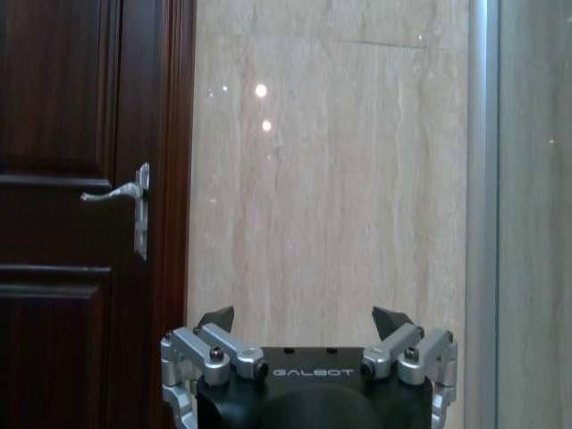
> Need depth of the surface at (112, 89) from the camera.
61.1 centimeters.
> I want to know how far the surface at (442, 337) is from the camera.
14.7 centimeters.
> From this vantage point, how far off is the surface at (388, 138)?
53.5 centimeters.
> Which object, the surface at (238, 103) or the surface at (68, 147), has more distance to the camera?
The surface at (68, 147).
